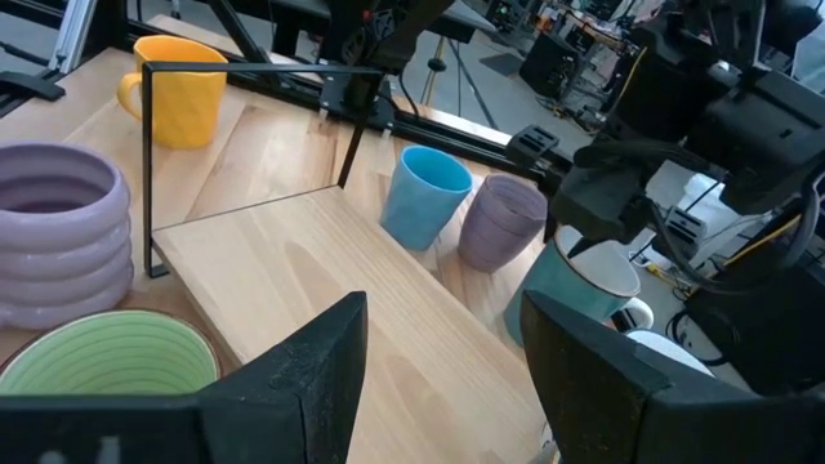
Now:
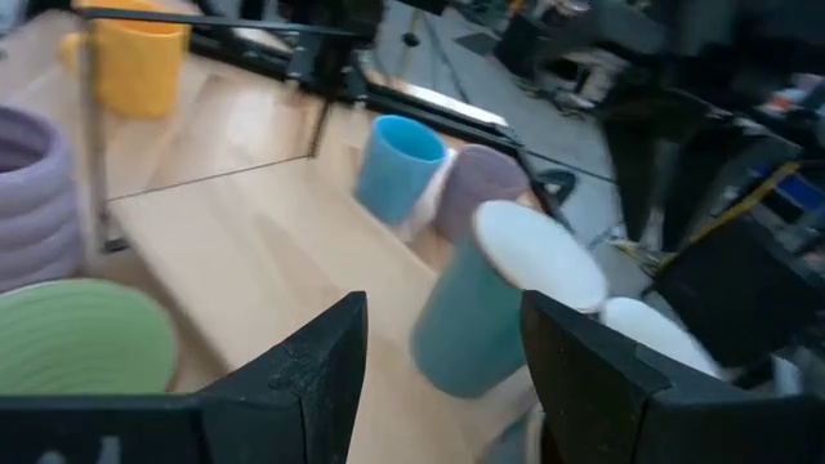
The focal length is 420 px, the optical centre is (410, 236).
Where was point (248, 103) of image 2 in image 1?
[282, 133]
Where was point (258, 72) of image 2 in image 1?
[292, 102]
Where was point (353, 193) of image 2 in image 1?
[380, 222]
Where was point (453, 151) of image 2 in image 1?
[478, 179]
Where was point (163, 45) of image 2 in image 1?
[206, 83]
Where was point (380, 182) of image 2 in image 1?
[407, 210]
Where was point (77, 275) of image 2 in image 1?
[126, 298]
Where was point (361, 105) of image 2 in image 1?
[389, 132]
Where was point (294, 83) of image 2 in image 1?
[325, 112]
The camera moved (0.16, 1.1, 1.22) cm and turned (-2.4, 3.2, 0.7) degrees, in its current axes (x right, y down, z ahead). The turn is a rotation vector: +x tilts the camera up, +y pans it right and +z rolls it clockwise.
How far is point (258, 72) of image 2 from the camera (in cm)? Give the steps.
Match in image 1: (292, 102)
Lens distortion: small
Corrected for the turn = (292, 102) rotated by (2.4, -3.2, -0.7) degrees = (263, 81)
Shift in y = 81 - 72 = 9 px, too small to triangulate
Depth: about 64.1 cm
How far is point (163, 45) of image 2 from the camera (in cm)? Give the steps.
Match in image 1: (206, 83)
Lens distortion: small
Corrected for the turn = (206, 83) rotated by (2.4, -3.2, -0.7) degrees = (170, 61)
Shift in y = 61 - 45 = 16 px
Pixels from centre = 61 - 236 = -175 px
Depth = (focal length * move down - pixels from centre * move ahead) / shift = (420 * 1.1 - (-175) * 1.22) / 16 = (462 - (-213.5)) / 16 = 675.5 / 16 = 42.2 cm
